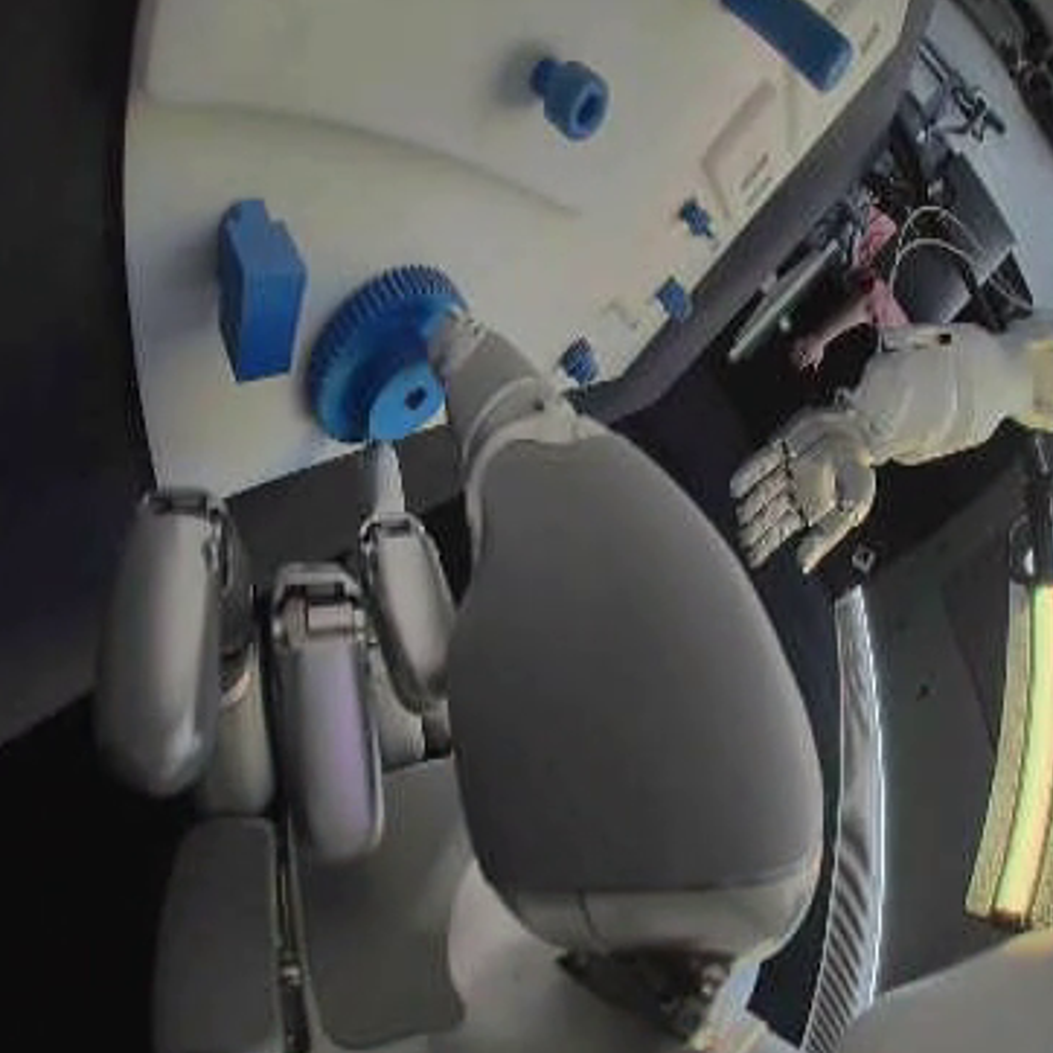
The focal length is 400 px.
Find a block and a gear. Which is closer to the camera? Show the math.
Block: at (263, 289), depth ≈ 5.9 cm
Gear: at (379, 350), depth ≈ 11.7 cm
Depths: 5.9 < 11.7
Closer to the camera: block
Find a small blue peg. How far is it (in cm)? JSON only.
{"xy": [571, 97], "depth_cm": 6.6}
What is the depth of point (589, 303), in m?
0.212
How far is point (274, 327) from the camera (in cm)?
6.7
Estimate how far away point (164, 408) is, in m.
0.086
